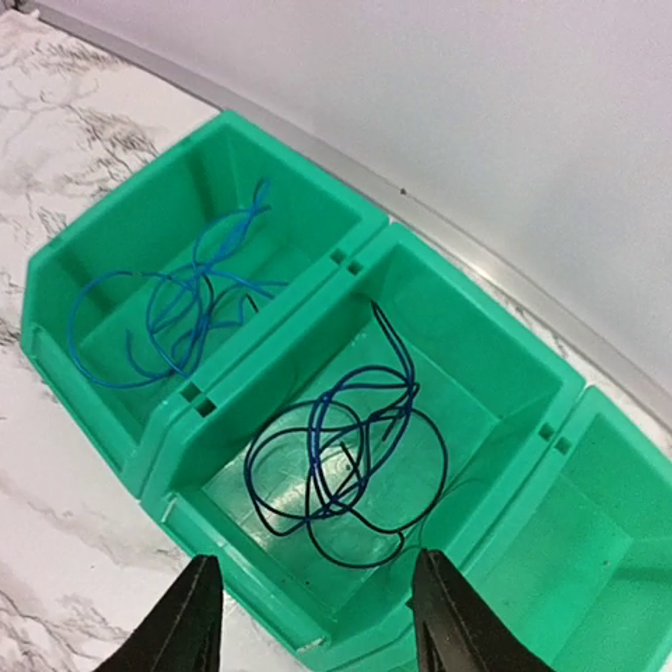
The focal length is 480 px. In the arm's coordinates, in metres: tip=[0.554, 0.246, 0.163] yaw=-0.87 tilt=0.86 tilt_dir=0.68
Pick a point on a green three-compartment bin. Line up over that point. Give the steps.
Green three-compartment bin: pixel (564, 517)
Going straight down, the gripper lands at: (309, 550)
Error right in the picture ≈ 0.149 m
Error up in the picture ≈ 0.006 m
Picture right, in the arm's axes = (cos(yaw), sin(yaw)) = (cos(-0.87), sin(-0.87)) = (0.645, -0.764)
Picture up, in the arm's axes = (-sin(yaw), cos(yaw)) = (0.764, 0.645)
Move = error right × picture right + error up × picture up = 0.149 × (0.645, -0.764) + 0.006 × (0.764, 0.645) = (0.101, -0.110) m
Goal = tip + move = (0.554, 0.246) + (0.101, -0.110) = (0.655, 0.136) m
Distance to move = √(0.101² + (-0.110)²) = 0.149 m
Lined up already (within 0.02 m)? 0.149 ≥ 0.02, so no
